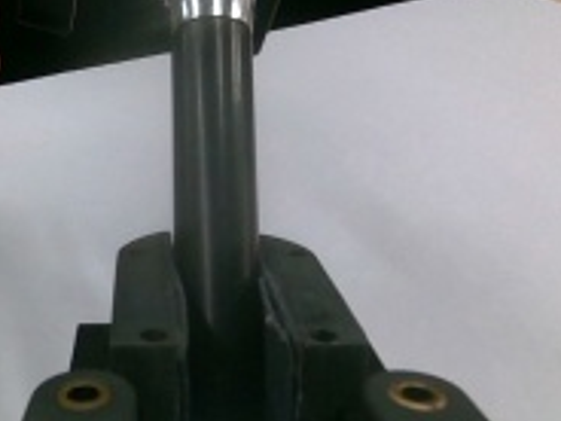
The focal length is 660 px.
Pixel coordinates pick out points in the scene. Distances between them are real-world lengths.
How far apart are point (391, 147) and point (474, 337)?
14.4cm

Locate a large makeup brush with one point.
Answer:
(214,190)

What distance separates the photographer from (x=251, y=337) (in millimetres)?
89

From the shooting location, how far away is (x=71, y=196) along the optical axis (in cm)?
34.1

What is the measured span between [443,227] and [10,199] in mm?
219

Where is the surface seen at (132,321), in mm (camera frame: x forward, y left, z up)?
(80, 18, -14)

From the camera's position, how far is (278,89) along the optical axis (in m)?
0.44

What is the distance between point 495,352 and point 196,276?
0.626ft

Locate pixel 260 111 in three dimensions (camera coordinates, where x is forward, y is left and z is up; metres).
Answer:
(0.420, 0.014, 0.061)

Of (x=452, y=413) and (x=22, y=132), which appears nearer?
(x=452, y=413)

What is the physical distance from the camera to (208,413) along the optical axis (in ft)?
0.28

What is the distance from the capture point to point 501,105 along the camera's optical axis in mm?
416

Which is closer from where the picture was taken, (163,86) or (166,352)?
(166,352)

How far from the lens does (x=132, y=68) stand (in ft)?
1.59

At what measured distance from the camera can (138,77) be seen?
0.47 metres

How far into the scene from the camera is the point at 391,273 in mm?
292

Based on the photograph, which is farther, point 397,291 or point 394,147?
point 394,147

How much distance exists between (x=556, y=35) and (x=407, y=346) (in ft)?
1.07
